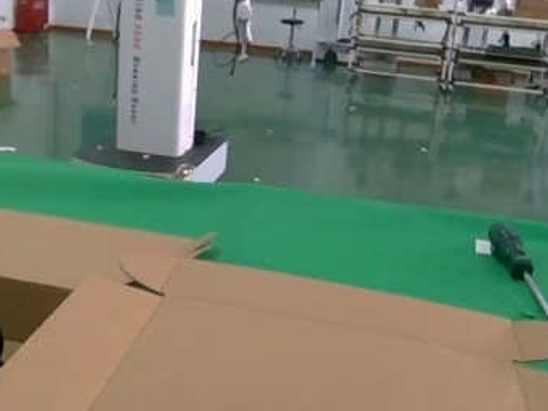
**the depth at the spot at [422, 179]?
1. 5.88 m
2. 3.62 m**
2.

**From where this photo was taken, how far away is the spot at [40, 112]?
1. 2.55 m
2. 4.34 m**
2.

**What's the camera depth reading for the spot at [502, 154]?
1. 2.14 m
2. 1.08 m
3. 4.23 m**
3.

